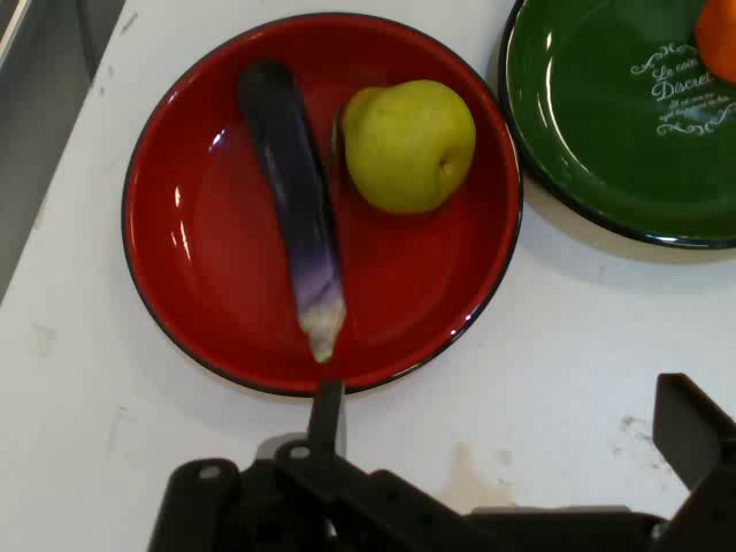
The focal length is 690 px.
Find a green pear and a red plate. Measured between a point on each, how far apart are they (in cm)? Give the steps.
Green pear: at (409, 144), depth ≈ 37.8 cm
Red plate: at (206, 288), depth ≈ 44.3 cm
Offset across the image ≈ 14.9 cm
Depth offset = 44.3 - 37.8 = 6.5 cm
Total distance = sqrt(offset across the image^2 + depth offset^2) = sqrt(14.9^2 + 6.5^2) = 16.3 cm
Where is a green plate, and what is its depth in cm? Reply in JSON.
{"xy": [598, 128], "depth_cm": 43.4}
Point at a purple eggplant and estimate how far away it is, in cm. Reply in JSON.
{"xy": [292, 206], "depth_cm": 41.4}
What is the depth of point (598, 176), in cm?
42.5
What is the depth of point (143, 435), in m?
0.430
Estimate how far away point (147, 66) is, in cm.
49.8
